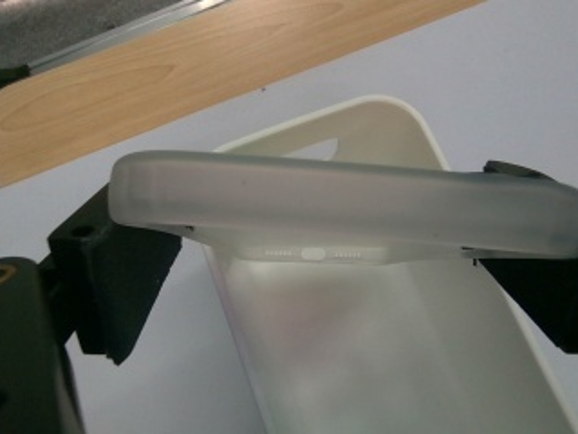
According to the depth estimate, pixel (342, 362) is 0.217 m from the camera.
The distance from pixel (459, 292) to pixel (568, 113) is 0.168 m.
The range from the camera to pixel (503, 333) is 0.146 m.
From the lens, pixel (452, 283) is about 0.185 m away.
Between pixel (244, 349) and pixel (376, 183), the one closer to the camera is pixel (376, 183).
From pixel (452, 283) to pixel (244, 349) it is 0.108 m.
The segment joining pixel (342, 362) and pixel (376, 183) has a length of 0.177 m.
